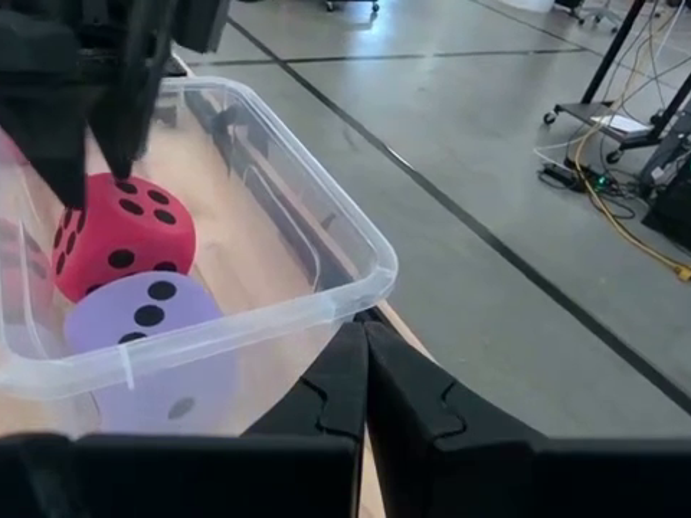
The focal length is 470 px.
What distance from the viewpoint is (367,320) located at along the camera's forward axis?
399 mm

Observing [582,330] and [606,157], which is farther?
[606,157]

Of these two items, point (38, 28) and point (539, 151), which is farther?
point (539, 151)

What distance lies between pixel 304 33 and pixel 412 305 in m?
2.914

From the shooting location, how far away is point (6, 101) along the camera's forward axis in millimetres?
216

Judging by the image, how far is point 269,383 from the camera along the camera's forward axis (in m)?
0.344

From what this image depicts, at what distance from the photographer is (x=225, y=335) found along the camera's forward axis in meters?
0.187

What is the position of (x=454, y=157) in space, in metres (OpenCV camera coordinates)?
(0.585, -0.550, 2.586)

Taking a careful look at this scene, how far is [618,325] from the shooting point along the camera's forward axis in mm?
1807

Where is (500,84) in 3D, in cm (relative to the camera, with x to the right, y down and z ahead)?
(117.4, -133.3, 364.4)

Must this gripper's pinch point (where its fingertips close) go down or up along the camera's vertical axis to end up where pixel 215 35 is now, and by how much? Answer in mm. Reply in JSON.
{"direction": "up", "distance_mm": 143}

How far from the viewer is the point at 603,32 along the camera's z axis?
5290mm

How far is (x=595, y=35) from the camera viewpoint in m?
5.232

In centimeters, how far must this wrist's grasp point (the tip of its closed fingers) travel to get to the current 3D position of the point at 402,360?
2.6

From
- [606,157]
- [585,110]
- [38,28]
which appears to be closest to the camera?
[38,28]

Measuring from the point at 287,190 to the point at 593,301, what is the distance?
6.169 ft

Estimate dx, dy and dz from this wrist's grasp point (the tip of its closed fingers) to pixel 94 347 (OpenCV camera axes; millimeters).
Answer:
(-138, 28, 131)

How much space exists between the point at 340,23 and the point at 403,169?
237.1cm

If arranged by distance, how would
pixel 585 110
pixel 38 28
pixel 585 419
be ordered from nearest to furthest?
pixel 38 28, pixel 585 419, pixel 585 110

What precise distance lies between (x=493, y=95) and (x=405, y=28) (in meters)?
1.412

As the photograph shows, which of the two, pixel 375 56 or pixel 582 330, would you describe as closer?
pixel 582 330

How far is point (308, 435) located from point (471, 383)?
1.506 metres

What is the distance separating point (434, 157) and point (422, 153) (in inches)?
2.65

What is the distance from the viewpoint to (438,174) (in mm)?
2418

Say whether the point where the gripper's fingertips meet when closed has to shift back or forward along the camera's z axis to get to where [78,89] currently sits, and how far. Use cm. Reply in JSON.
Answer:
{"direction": "forward", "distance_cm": 10.1}

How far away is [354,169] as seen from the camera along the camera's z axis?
2306 mm

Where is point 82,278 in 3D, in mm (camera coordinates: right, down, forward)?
(-176, 13, 304)
